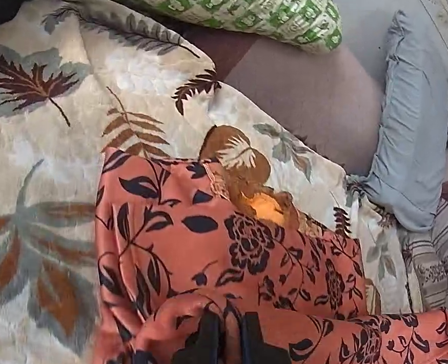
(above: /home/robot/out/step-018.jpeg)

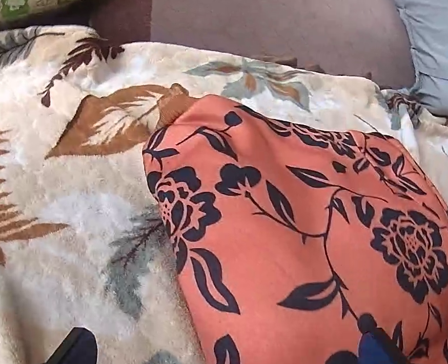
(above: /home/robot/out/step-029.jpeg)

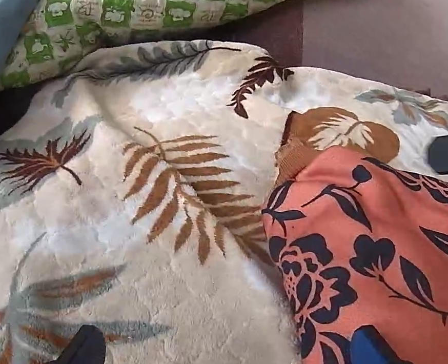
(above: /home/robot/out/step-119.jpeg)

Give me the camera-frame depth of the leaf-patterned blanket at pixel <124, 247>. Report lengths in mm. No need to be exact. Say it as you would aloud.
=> one hundred ninety-eight millimetres
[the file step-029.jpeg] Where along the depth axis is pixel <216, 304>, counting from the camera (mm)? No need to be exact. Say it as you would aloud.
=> one hundred thirty-seven millimetres
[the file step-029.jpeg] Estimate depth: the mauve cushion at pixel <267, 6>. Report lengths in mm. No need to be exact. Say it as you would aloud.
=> four hundred twenty-nine millimetres
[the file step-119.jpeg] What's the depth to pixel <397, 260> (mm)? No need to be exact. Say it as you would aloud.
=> one hundred thirty-three millimetres
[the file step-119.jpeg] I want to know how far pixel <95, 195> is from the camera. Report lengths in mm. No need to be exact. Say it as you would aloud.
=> two hundred thirty-two millimetres
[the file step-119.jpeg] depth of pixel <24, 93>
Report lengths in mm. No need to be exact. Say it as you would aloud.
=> three hundred fifty-four millimetres
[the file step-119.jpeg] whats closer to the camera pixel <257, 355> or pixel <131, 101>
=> pixel <257, 355>
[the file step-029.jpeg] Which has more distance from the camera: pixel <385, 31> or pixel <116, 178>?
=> pixel <385, 31>
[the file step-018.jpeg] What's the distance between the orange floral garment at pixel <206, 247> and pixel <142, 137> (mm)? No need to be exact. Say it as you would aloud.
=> one hundred fifty-four millimetres
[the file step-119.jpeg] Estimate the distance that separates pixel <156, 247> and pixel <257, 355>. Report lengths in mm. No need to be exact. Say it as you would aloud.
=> ninety-four millimetres
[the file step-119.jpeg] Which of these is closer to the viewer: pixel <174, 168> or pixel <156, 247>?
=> pixel <156, 247>
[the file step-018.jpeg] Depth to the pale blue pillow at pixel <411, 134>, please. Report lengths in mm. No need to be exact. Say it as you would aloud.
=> six hundred eighty-three millimetres
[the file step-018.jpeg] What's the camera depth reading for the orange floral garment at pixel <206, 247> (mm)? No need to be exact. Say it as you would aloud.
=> two hundred seventy-seven millimetres
